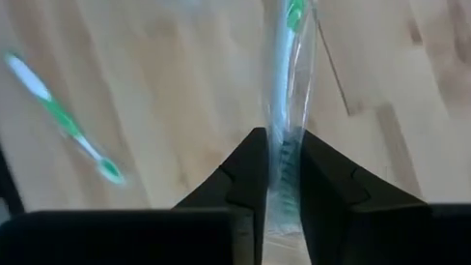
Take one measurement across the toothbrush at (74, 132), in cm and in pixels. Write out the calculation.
True span ≈ 18.2 cm
Edge pixels: (6, 54), (120, 184)
Span in the image = √((120 - 6)² + (184 - 54)²) = 173 px
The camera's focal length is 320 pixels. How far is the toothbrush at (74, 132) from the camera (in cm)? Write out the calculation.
Depth = focal length × true span / span in the image = 320 × 18.2 / 173 = 33.7 cm
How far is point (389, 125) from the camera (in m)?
0.303
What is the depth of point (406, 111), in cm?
30.1
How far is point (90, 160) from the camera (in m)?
0.331
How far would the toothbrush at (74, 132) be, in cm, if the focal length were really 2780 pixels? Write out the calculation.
Depth = focal length × true span / span in the image = 2780 × 18.2 / 173 = 292.5 cm
